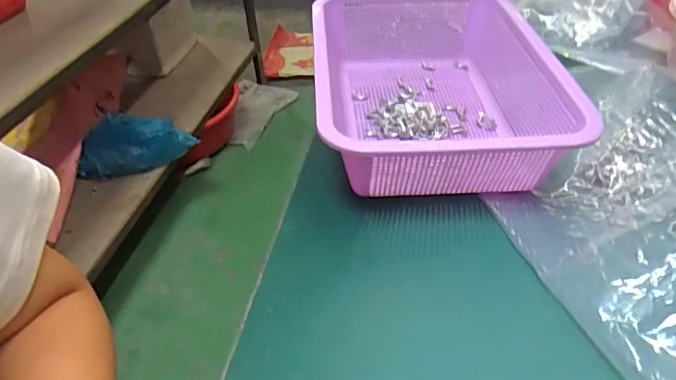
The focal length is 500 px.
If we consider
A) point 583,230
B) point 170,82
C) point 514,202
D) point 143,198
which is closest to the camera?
point 583,230

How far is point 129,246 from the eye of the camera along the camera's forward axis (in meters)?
1.184

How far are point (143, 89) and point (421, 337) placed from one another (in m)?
1.454

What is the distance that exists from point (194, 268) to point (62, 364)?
1.070 meters

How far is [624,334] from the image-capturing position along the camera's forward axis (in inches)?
12.24

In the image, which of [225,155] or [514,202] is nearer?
[514,202]

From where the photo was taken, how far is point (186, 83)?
151.2 cm

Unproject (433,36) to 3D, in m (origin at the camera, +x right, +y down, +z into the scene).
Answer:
(0.116, -0.186, 0.606)

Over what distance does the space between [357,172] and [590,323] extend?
194 millimetres

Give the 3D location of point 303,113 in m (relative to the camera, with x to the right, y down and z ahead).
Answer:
(-0.121, -0.266, 1.740)

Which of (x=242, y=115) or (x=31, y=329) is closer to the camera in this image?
(x=31, y=329)

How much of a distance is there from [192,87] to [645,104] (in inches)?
50.53

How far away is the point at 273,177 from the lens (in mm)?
1576

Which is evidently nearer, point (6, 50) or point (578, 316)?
point (578, 316)

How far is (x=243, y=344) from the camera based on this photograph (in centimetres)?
33.1

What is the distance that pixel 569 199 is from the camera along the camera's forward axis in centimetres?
41.9

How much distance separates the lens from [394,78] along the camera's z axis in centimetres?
56.7

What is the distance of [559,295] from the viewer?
34.7cm

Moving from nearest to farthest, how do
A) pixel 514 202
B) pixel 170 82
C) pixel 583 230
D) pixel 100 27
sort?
1. pixel 583 230
2. pixel 514 202
3. pixel 100 27
4. pixel 170 82

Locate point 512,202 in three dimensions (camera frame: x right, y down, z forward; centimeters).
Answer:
(15.1, 1.1, 43.3)

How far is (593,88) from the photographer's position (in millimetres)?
579

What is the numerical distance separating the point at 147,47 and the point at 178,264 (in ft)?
2.195

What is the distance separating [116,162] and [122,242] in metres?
0.205
